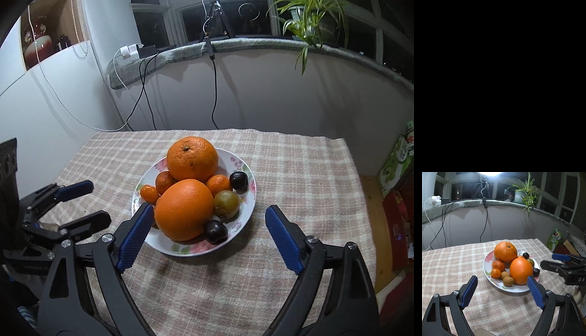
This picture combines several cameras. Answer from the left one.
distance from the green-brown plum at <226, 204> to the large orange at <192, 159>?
approximately 7.2cm
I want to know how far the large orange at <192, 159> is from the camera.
approximately 20.2cm
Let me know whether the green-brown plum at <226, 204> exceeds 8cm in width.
no
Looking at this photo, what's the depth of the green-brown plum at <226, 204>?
approximately 17.2cm
